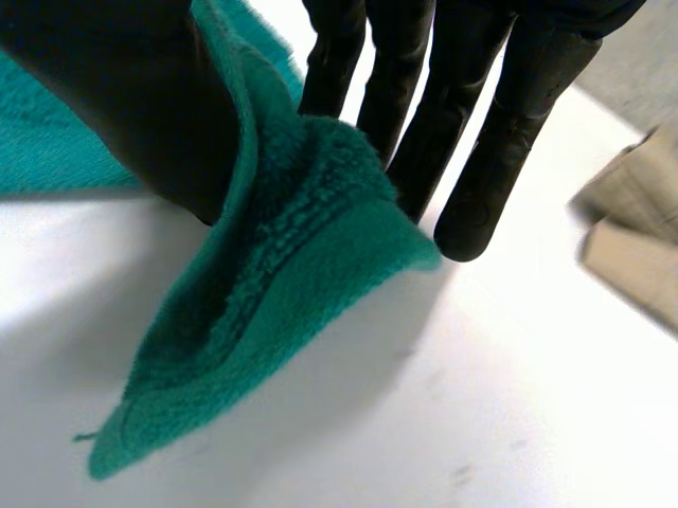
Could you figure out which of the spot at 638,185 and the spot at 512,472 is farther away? spot at 638,185
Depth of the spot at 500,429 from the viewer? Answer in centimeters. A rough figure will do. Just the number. 12
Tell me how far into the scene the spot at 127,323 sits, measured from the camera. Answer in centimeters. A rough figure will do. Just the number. 10
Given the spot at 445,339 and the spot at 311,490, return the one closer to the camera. spot at 311,490
